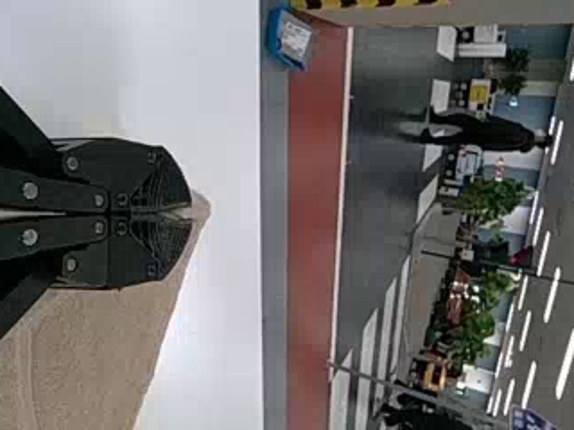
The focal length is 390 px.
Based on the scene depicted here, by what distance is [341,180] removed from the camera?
318.2 cm

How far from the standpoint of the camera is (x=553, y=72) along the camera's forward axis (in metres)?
11.901

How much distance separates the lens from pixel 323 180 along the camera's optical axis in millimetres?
2872

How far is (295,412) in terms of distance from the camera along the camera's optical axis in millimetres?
3160

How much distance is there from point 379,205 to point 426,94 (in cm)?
236.2

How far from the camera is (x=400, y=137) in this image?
4.675 m

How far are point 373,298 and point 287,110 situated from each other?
3209 mm

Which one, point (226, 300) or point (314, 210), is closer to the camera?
point (226, 300)

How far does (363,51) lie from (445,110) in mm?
5077

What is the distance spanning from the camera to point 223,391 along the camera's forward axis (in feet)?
1.879

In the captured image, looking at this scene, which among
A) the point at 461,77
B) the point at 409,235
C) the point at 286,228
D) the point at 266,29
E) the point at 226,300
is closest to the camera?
the point at 226,300

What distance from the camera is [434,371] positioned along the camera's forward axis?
7925 millimetres

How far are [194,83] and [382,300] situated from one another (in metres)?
5.188

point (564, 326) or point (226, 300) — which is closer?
point (226, 300)

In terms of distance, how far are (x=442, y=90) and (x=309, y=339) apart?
5544 mm

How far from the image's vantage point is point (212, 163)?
46.9 centimetres

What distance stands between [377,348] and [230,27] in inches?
219.10

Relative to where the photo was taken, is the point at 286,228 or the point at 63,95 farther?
the point at 286,228

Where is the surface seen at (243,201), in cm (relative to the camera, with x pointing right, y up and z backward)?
(-5.8, 1.8, -53.4)

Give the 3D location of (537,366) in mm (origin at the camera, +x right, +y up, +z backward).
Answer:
(5335, -3242, -7818)

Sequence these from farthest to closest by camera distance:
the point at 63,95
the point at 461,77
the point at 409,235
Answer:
the point at 461,77
the point at 409,235
the point at 63,95

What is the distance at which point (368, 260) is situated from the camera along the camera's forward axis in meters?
4.279

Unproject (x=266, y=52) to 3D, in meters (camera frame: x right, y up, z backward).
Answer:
(-0.099, 0.804, -1.928)
